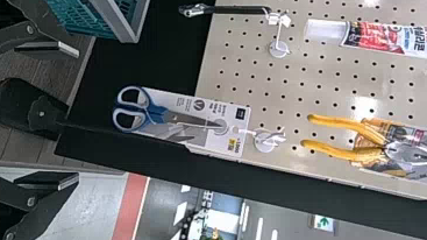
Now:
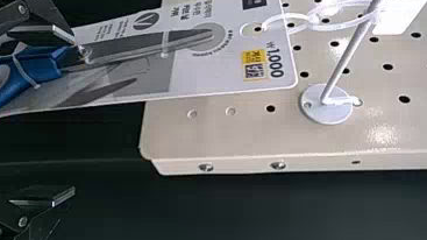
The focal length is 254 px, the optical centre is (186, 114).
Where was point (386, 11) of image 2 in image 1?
[276, 137]
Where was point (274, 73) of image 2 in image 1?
[235, 150]
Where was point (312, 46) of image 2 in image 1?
[271, 110]
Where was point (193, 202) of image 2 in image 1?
[202, 165]
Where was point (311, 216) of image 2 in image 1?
[246, 180]
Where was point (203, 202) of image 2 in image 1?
[205, 166]
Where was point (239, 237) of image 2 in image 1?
[217, 182]
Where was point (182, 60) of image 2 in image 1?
[210, 134]
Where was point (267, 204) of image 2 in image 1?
[231, 172]
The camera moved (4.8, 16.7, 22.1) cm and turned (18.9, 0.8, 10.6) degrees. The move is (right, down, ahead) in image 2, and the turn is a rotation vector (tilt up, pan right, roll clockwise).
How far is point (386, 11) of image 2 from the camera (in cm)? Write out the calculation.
Same point in image 1: (276, 137)
Lens distortion: small
Corrected for the turn = (276, 137) rotated by (-18.9, -0.8, -10.6) degrees = (290, 208)
Disparity in y = 208 - 11 = 197 px
Pixels from centre = 208 - 114 = 94 px
Depth = (focal length * move down - pixels from centre * move ahead) / disparity = (254 * 16.7 - 94 * 22.1) / 197 = (4241.8 - 2077.4) / 197 = 2164.4 / 197 = 11.0 cm
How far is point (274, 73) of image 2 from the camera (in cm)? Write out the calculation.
Same point in image 1: (235, 150)
Lens distortion: small
Corrected for the turn = (235, 150) rotated by (-18.9, -0.8, -10.6) degrees = (251, 232)
Disparity in y = 232 - 73 = 159 px
Pixels from centre = 232 - 114 = 118 px
Depth = (focal length * move down - pixels from centre * move ahead) / disparity = (254 * 16.7 - 118 * 22.1) / 159 = (4241.8 - 2607.8) / 159 = 1634 / 159 = 10.3 cm
